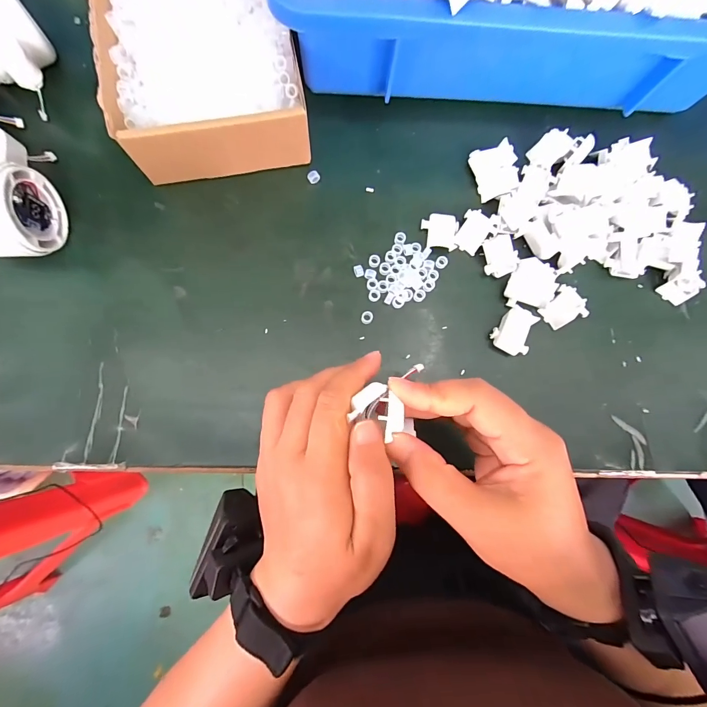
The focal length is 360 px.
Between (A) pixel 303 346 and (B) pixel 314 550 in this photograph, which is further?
(A) pixel 303 346

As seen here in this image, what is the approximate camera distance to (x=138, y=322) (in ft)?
0.881

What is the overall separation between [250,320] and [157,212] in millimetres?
118

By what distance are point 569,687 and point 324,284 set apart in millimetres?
293

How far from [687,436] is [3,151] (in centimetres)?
53.6

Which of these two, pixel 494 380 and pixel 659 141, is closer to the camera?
pixel 494 380

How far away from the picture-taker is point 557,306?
0.915ft

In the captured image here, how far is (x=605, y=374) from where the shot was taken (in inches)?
11.13

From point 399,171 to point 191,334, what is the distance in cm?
21.5

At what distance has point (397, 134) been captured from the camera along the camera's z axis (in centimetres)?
30.4

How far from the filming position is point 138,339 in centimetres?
26.6

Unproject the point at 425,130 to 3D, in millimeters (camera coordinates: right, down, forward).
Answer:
(62, -192, 307)

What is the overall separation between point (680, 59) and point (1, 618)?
1.533 m

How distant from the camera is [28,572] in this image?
2.486ft

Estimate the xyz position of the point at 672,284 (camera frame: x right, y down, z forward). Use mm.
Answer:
(258, -56, 287)

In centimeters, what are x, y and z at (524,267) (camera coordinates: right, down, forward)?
(13.6, -6.9, 28.3)

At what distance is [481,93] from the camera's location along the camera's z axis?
306 millimetres

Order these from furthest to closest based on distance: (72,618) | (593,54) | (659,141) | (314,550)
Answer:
(72,618)
(659,141)
(593,54)
(314,550)

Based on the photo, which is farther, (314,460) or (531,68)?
(531,68)

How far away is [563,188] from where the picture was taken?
29.1 cm

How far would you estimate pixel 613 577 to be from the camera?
19.3 centimetres

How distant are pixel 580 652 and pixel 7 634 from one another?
1298mm

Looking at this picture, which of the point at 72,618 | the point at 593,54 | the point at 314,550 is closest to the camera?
the point at 314,550
